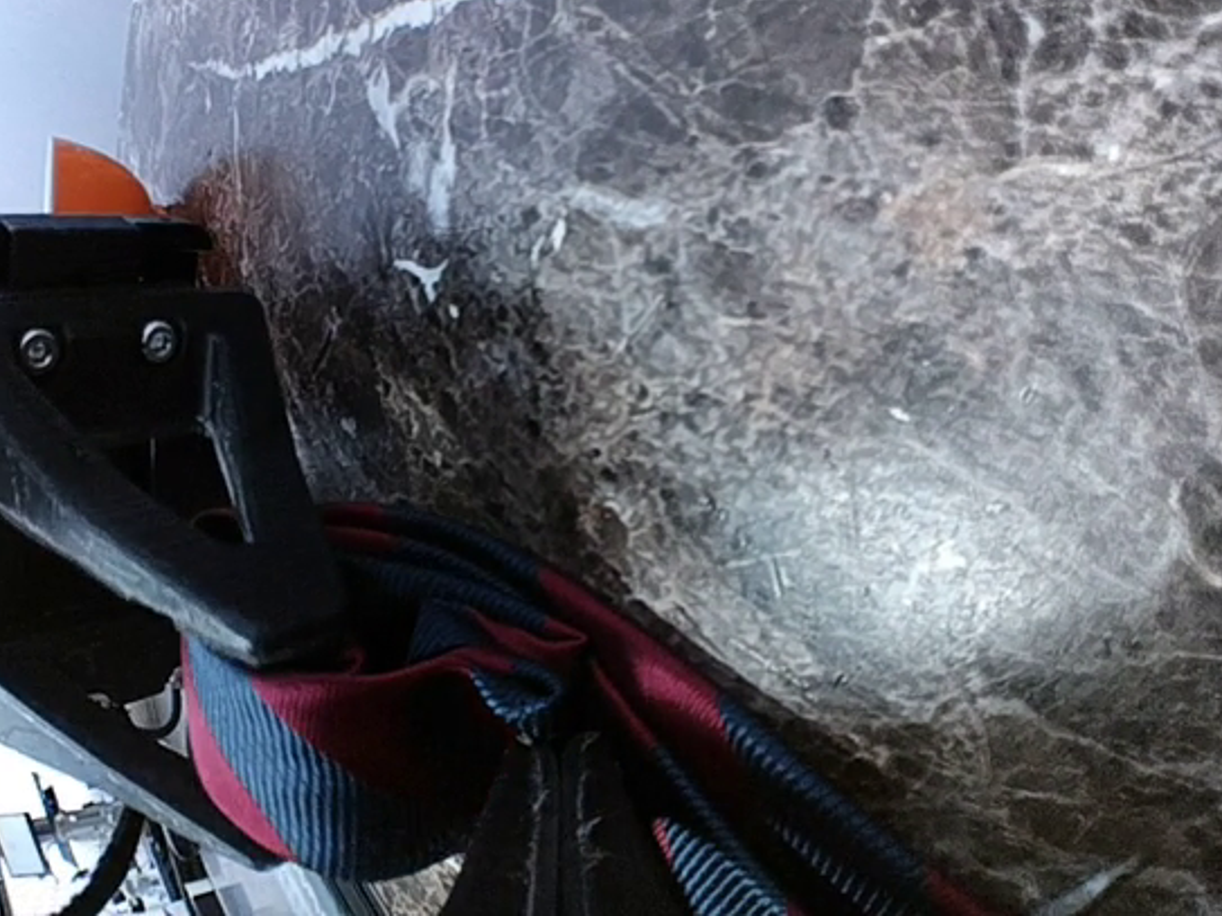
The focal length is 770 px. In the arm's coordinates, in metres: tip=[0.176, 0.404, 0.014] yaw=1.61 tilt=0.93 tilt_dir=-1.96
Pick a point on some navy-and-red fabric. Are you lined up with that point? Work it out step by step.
Navy-and-red fabric: pixel (354, 764)
Where the gripper would land if lowered straight down: (557, 768)
Offset right in the picture ≈ -0.007 m
Offset up in the picture ≈ 0.007 m
Picture right, in the arm's axes = (cos(yaw), sin(yaw)) = (cos(1.61), sin(1.61)) = (-0.039, 0.999)
Picture up, in the arm's axes = (-sin(yaw), cos(yaw)) = (-0.999, -0.039)
Move = offset right * picture right + offset up * picture up = -0.007 * (-0.039, 0.999) + 0.007 * (-0.999, -0.039) = (-0.007, -0.007) m
Target = tip + move = (0.176, 0.404) + (-0.007, -0.007) = (0.169, 0.397) m
Length of the move = sqrt((-0.007)^2 + (-0.007)^2) = 0.010 m
Lined up (within 0.02 m)? 0.010 < 0.02, so yes
